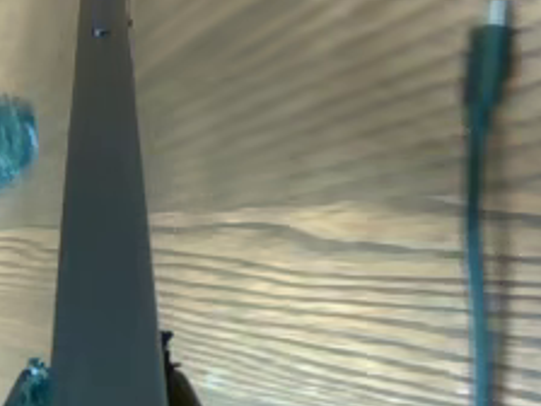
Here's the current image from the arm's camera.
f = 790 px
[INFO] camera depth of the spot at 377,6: 23.8 centimeters.
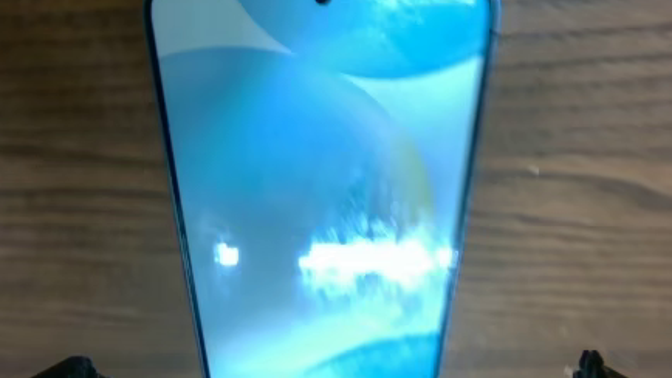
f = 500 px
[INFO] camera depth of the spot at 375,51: 11.1 centimeters.
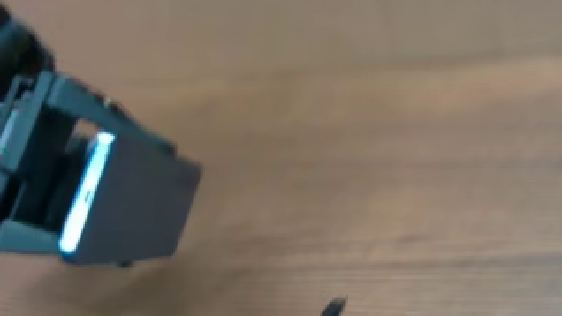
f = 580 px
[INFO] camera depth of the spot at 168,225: 41.5 centimeters.
